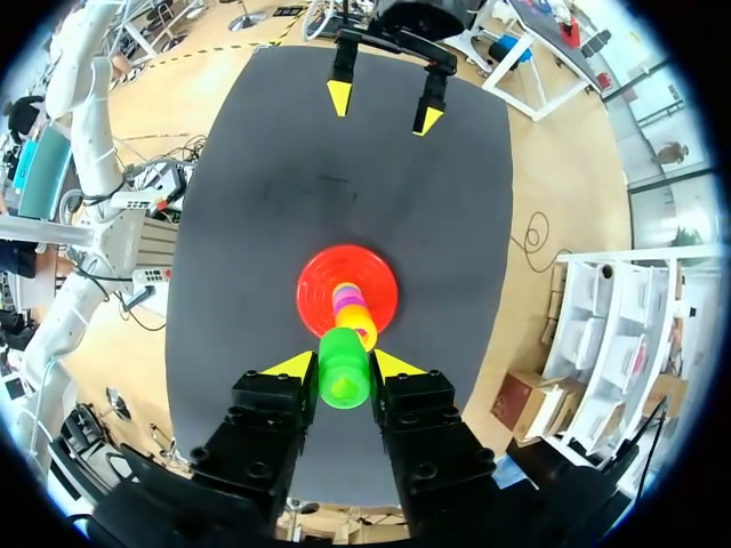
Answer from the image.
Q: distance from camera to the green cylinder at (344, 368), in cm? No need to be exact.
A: around 11 cm
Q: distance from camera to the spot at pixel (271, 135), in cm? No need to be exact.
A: around 41 cm
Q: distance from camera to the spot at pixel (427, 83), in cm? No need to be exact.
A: around 20 cm
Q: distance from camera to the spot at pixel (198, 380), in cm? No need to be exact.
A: around 40 cm
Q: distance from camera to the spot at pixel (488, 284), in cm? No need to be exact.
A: around 44 cm
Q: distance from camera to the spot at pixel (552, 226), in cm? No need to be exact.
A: around 129 cm
